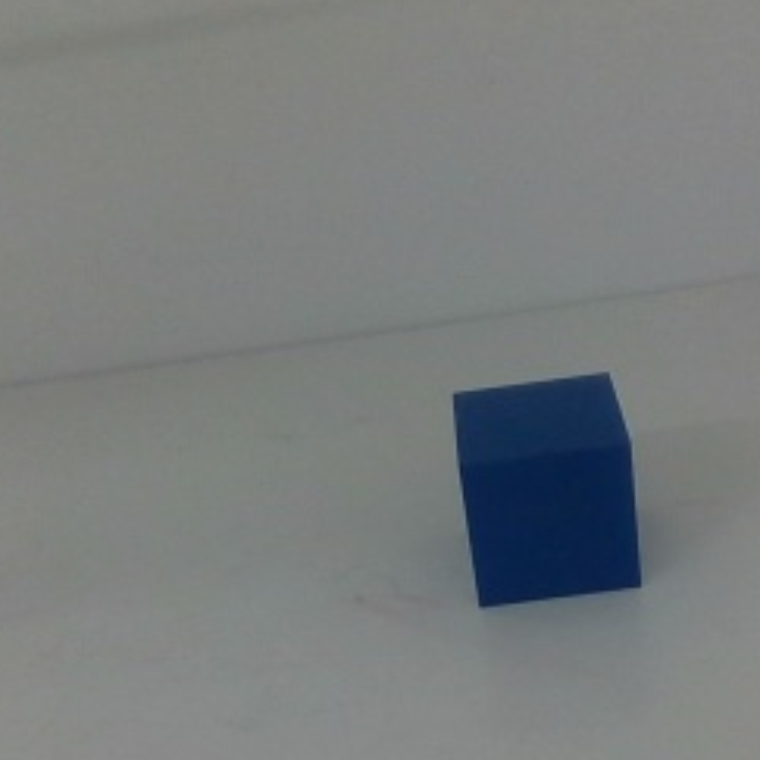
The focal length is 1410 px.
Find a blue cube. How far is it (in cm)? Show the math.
Location: (545, 495)
Endpoints: (535, 384), (563, 595)
Size in pixels = sqrt((563 - 535)^2 + (595 - 384)^2) = 213 px
Real size: about 6.7 cm
Depth = focal length * real size / size in pixels = 1410 * 6.7 / 213 = 44.4 cm
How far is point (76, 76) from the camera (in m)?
0.578
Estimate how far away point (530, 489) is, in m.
0.413
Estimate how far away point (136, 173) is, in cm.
59.9
